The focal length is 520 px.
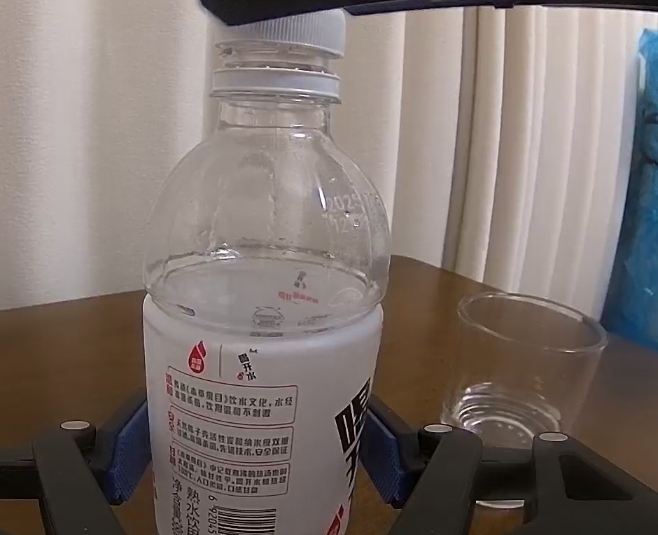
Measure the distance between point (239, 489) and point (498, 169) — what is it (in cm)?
69.9

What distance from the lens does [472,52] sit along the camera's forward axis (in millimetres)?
692

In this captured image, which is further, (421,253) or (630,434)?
(421,253)

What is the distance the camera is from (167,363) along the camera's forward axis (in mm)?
114

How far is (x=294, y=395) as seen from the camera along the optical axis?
0.366 feet

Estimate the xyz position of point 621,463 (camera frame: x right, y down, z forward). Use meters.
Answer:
(0.179, 0.113, 0.263)

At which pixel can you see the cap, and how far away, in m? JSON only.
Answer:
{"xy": [292, 31], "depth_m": 0.101}

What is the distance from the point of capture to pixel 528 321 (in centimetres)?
25.2

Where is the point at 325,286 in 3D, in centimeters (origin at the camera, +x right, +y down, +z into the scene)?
(-0.1, 0.4, 11.2)

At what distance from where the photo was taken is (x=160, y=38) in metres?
0.450

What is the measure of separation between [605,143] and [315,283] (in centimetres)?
114.5

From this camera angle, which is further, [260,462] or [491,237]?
[491,237]

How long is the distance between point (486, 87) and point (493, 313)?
529 mm

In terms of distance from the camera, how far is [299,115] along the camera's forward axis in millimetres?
109

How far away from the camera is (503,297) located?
264 millimetres

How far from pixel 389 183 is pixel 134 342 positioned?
0.400m

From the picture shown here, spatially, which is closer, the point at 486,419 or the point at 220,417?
the point at 220,417

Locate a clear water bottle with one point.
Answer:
[264, 269]

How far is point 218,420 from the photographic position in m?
0.112

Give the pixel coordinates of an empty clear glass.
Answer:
(523, 367)
